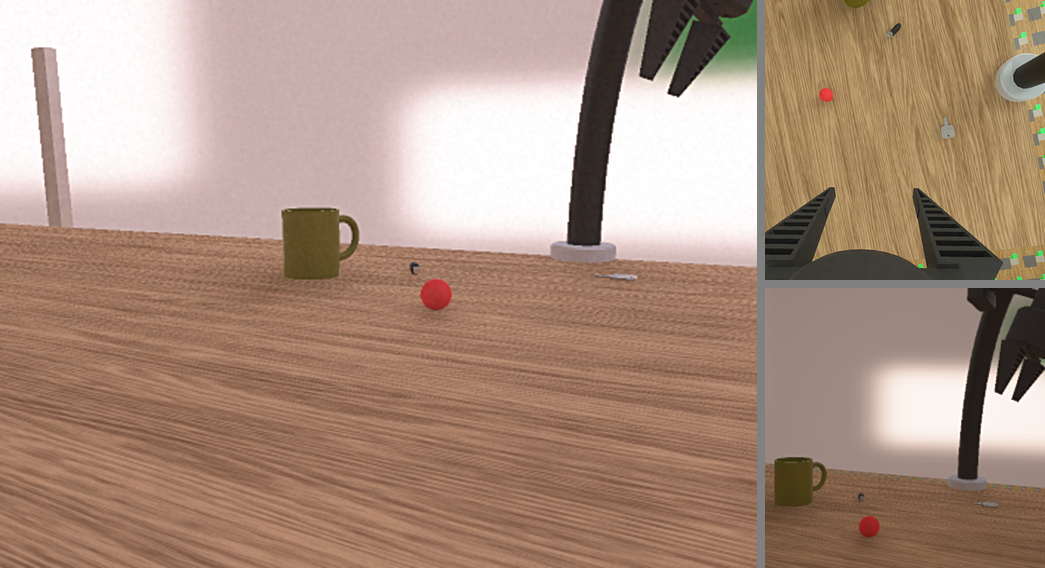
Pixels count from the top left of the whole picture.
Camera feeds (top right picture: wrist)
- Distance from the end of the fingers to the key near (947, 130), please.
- Around 242 millimeters, I'd say.
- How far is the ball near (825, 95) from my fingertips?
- The fingertips are 262 millimeters from the ball near (825, 95).
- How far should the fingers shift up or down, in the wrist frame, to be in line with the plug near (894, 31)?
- 191 millimeters up.
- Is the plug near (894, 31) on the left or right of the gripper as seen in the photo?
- Right, judging by the image.
